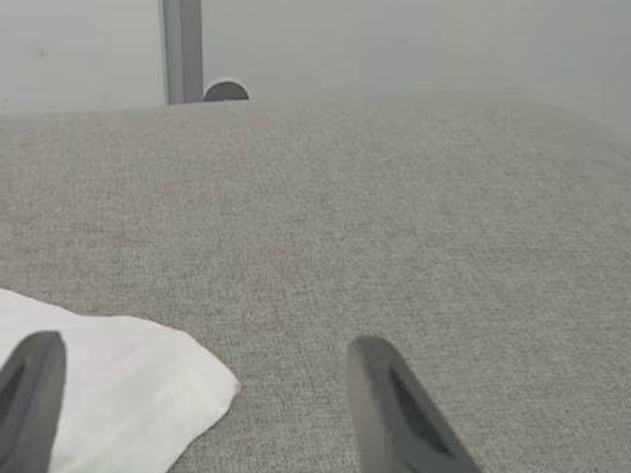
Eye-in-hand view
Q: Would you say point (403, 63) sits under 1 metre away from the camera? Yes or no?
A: Yes
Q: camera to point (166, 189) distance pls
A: 0.300 metres
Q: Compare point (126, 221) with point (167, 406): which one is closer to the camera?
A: Point (167, 406)
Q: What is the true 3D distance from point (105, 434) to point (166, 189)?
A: 0.138 metres
